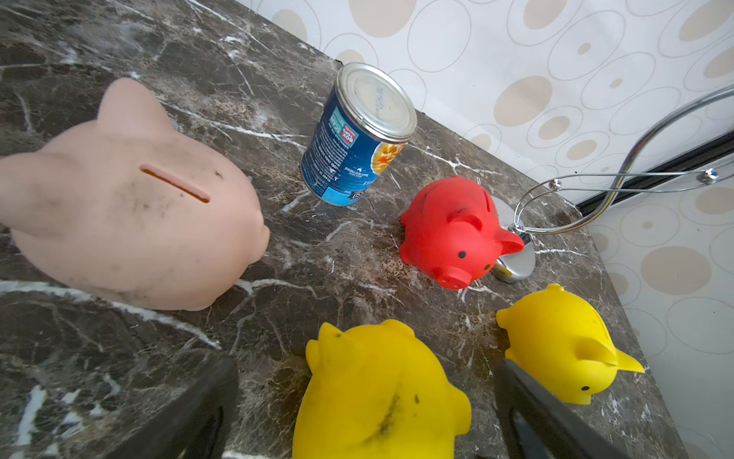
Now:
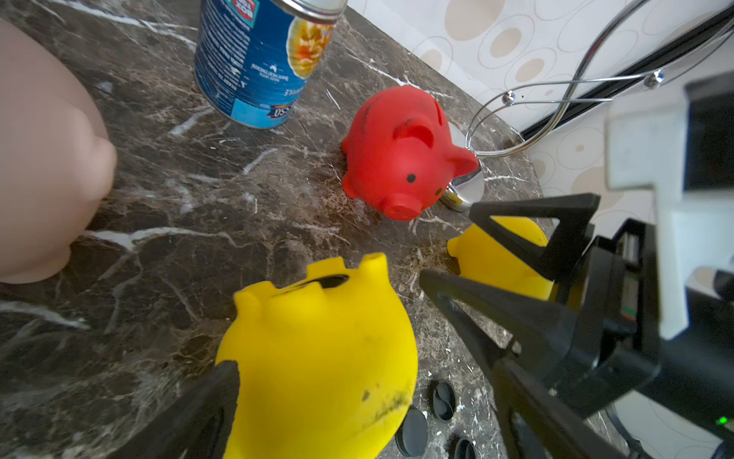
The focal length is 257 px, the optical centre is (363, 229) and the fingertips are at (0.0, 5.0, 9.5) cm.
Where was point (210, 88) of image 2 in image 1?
[311, 178]
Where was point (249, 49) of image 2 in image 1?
[345, 159]
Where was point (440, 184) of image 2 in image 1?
[488, 261]
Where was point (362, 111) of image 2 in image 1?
[420, 196]
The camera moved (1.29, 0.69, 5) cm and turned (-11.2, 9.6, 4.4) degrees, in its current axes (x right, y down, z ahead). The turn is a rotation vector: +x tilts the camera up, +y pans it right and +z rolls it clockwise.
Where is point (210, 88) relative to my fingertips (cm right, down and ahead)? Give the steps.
In image 1: (311, 178)
Lens distortion: small
Without the rotation = (311, 178) rotated by (11.2, -9.6, -4.4) degrees = (253, 125)
Parallax in x = 253 − 210 = 43 px
Pixels from centre = 253 − 363 = -110 px
Depth = (focal length × move right − pixels from centre × move ahead) / parallax = (257 × 1.29 − (-110) × 5) / 43 = (331.53 − (-550)) / 43 = 881.53 / 43 = 20.5 cm
Right of the camera ≈ -12.2 cm
Down from the camera ≈ -10.5 cm
Offset = (right, down, depth) − fingertips = (-12.2, -10.5, 20.5) − (0.0, 5.0, 9.5) = (-12.2, -15.5, 11.0) cm
Between the fingers? no
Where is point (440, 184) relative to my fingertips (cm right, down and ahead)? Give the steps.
In image 1: (488, 261)
Lens distortion: small, but non-square pixels can throw off triangulation
Depth by eye ≈ 22.9 cm
Right of the camera ≈ 6.8 cm
Down from the camera ≈ -3.7 cm
Offset = (right, down, depth) − fingertips = (6.8, -3.7, 22.9) − (0.0, 5.0, 9.5) = (6.8, -8.7, 13.4) cm
Between the fingers? no
